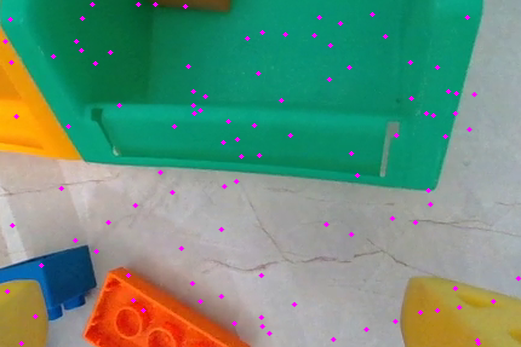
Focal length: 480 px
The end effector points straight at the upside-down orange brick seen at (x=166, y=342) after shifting 0.8 inches left and 3.5 inches down.
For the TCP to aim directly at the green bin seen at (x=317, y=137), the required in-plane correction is 1.1 inches right and 0.3 inches up.
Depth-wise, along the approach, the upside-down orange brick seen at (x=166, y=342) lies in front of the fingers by 2.5 inches.
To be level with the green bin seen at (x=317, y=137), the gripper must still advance 2.2 inches.
